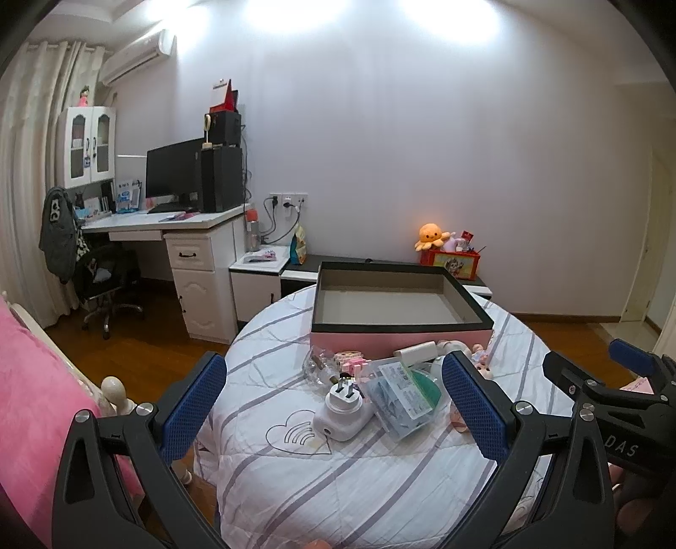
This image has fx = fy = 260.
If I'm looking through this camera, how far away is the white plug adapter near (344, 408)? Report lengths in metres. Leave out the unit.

0.23

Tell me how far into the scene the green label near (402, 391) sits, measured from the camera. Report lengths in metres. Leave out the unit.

0.25

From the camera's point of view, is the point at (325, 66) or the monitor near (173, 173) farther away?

monitor near (173, 173)

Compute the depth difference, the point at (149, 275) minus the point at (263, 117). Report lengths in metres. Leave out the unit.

0.56

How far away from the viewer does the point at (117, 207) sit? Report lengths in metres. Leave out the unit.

1.63

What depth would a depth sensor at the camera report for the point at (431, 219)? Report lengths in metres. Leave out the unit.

1.50

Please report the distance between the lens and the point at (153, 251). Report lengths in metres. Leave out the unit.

1.81

